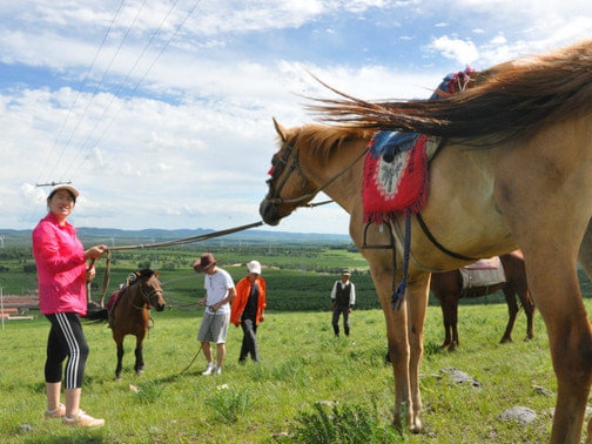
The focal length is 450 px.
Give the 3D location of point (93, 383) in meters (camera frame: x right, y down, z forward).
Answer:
(-4.07, 3.24, 8.84)

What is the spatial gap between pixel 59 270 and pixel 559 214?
4.49 metres

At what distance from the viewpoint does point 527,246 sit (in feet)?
7.17

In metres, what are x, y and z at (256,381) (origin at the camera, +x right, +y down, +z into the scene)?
(-0.60, 2.42, 6.75)

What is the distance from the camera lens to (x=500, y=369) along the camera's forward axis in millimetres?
5318

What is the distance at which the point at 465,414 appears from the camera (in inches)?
149

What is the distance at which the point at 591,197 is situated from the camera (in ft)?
7.03

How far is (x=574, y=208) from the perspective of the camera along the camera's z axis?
6.98ft

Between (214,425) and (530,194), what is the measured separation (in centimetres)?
358

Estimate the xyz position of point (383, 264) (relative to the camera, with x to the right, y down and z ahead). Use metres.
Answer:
(0.68, 0.33, 3.48)

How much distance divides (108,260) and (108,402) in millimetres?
2630

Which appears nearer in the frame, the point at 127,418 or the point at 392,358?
the point at 392,358

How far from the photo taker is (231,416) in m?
4.42

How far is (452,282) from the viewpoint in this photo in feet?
29.5

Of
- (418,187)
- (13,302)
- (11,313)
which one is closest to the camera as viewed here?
(418,187)

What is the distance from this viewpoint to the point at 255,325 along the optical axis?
32.4 feet

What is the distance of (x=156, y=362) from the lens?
1166 cm

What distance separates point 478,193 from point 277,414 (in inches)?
121

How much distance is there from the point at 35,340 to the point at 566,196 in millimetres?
25786

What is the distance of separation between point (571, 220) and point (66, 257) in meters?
4.49

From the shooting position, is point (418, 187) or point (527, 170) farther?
point (418, 187)

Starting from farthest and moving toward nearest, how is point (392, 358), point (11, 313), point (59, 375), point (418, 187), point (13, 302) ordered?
point (13, 302)
point (11, 313)
point (59, 375)
point (392, 358)
point (418, 187)

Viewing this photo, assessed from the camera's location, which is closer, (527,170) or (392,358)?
(527,170)
